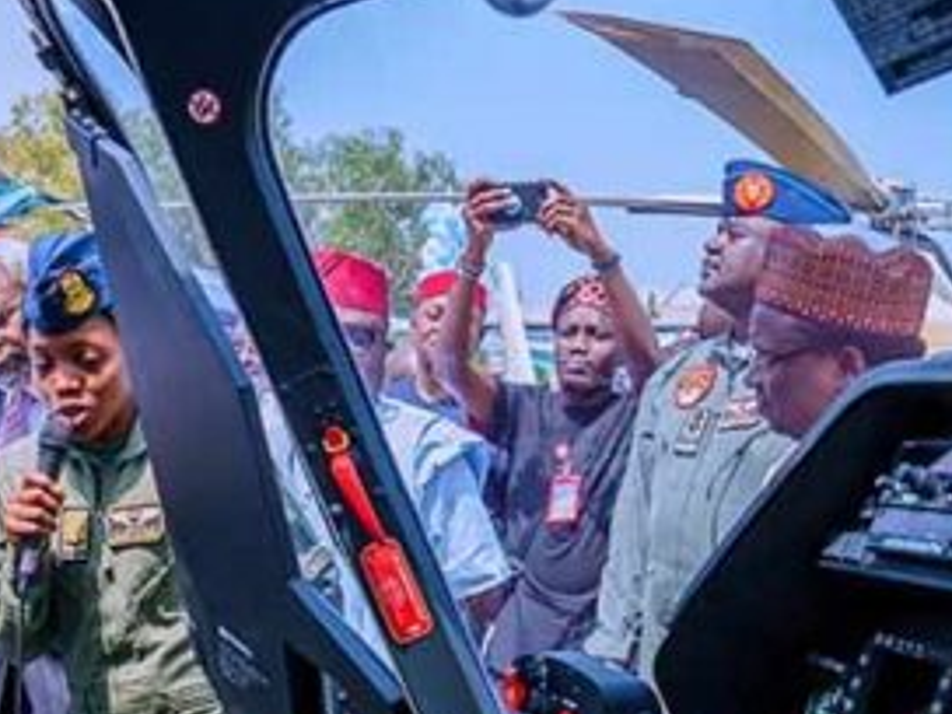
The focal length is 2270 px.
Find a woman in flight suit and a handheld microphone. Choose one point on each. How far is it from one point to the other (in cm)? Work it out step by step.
Woman in flight suit: at (120, 652), depth ~ 342.1 cm
Handheld microphone: at (47, 467), depth ~ 345.9 cm
Gap in the image plane ~ 30.5 cm
Depth gap = 345.9 - 342.1 = 3.8 cm
Total distance = sqrt(gap in the image plane**2 + depth gap**2) = sqrt(30.5**2 + 3.8**2) = 30.7 cm
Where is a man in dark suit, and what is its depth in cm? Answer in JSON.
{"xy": [1, 698], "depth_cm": 389.5}
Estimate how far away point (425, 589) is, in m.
2.817
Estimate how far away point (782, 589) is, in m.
2.802
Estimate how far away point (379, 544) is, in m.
2.827
